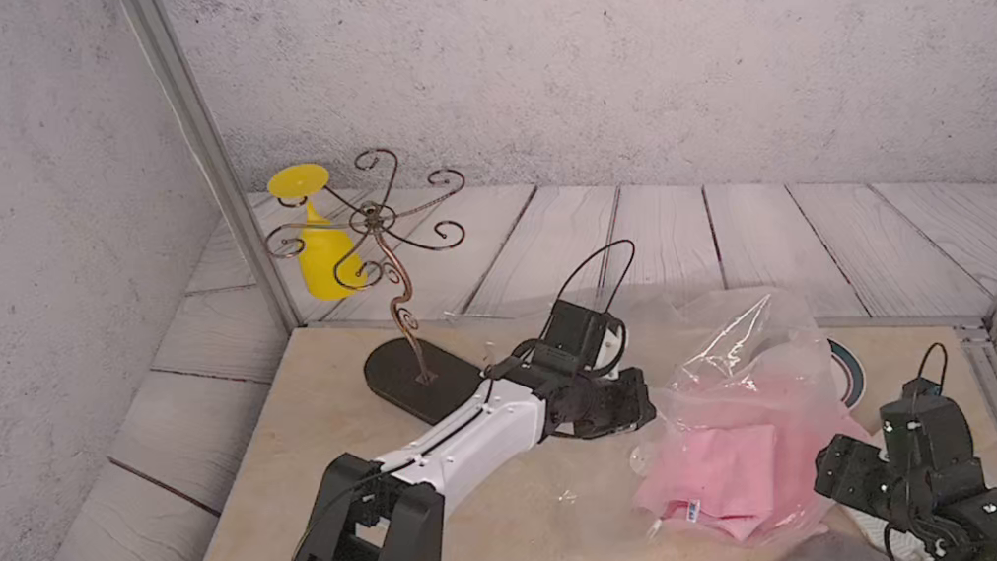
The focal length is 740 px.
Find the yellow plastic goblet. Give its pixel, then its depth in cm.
(327, 253), 98.1 cm
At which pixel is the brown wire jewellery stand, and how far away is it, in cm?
(375, 217), 92.0 cm
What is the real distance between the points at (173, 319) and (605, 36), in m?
0.648
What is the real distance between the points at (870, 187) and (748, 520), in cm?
53.2
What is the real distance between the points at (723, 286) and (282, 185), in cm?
66.9
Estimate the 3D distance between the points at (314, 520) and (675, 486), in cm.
55.8
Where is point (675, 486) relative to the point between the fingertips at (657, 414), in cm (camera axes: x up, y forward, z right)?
-10.1, 6.6, 2.9
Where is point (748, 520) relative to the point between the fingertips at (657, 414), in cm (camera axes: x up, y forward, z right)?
-12.6, -4.3, 10.8
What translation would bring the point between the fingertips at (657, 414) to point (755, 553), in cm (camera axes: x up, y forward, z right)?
-18.0, 1.9, 12.9
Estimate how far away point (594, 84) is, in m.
0.966
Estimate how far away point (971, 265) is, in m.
1.192
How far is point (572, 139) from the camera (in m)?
1.031
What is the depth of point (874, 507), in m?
0.728
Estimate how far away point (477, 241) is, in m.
1.145
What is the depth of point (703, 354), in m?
0.982
